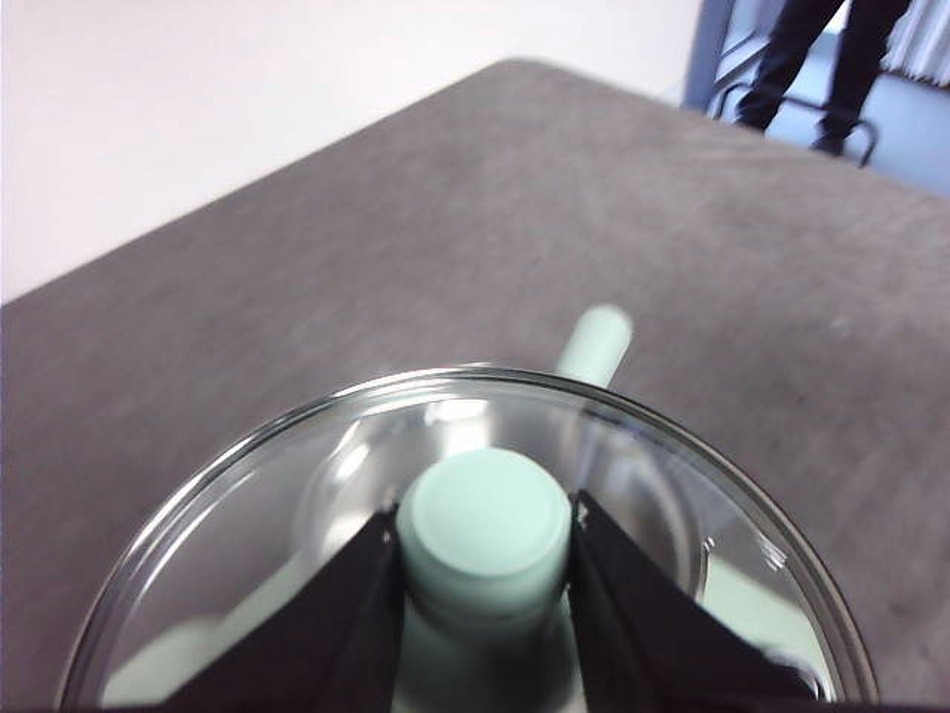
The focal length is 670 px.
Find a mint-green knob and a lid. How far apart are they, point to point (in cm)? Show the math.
Mint-green knob: at (483, 520), depth ~ 10.6 cm
Lid: at (259, 520), depth ~ 16.9 cm
Gap in the image plane ~ 5.8 cm
Depth gap = 16.9 - 10.6 = 6.3 cm
Straight-line distance = sqrt(gap in the image plane**2 + depth gap**2) = sqrt(5.8**2 + 6.3**2) = 8.6 cm
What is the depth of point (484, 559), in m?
0.101
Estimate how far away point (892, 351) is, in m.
0.539
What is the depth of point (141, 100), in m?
0.547
